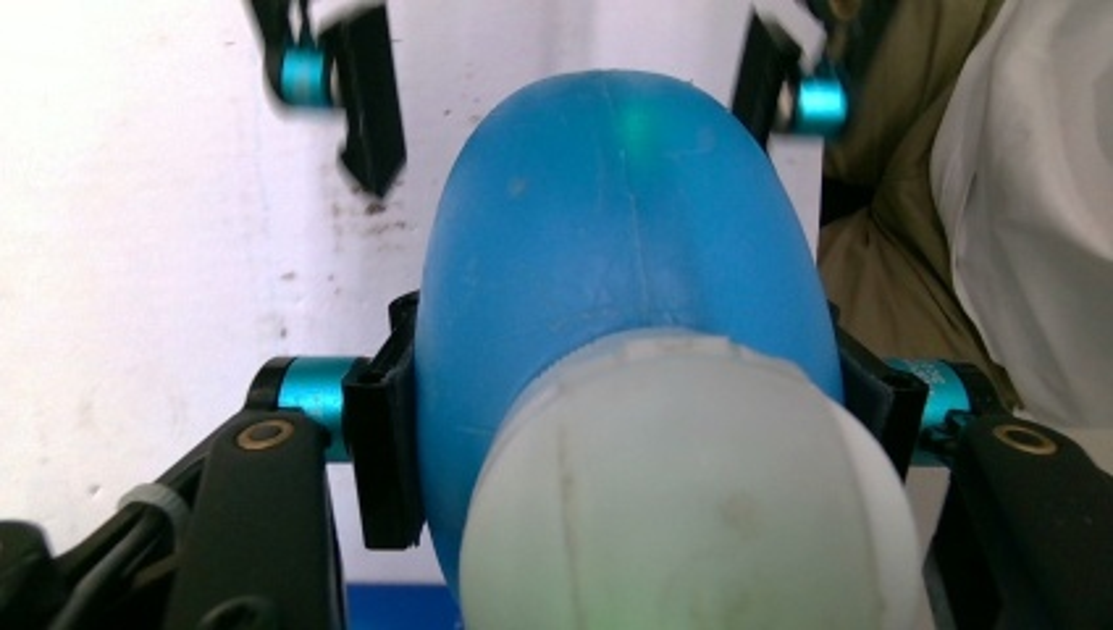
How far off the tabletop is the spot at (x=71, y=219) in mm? 0
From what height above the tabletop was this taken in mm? 311
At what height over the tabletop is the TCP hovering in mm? 200
